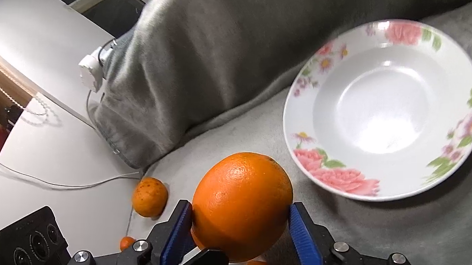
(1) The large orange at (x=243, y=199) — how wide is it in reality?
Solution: In reality, the large orange at (x=243, y=199) is 5.6 cm wide.
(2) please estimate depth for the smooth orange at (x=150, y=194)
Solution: In camera coordinates, the smooth orange at (x=150, y=194) has a depth of 33.0 cm.
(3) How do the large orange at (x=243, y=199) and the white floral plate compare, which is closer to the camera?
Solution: Of the white floral plate and the large orange at (x=243, y=199), the one nearer the lens is the large orange.
